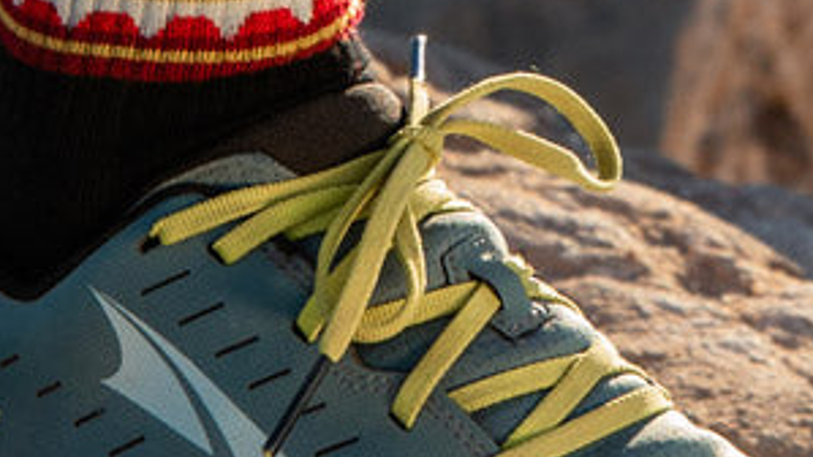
i need the depth for the yellow shoelace @ x=458, y=308
No need to be exact. -> 94 cm
What distance separates the yellow shoelace @ x=458, y=308 from pixel x=199, y=308? No need to be exact. -> 6 cm
depth of pixel x=300, y=382
No need to be exact. -> 93 cm
How far is pixel x=199, y=308 from me, looking through this camera? No need to be exact. -> 94 cm
how far away is pixel x=270, y=382 from the camera in this shot
No need to be exact. -> 93 cm
How far do you reckon pixel x=229, y=452 is from pixel x=270, y=382? No need to be exact. -> 2 cm
What's the distance from my viewpoint to pixel x=229, y=452? No need to be exact. -> 93 cm
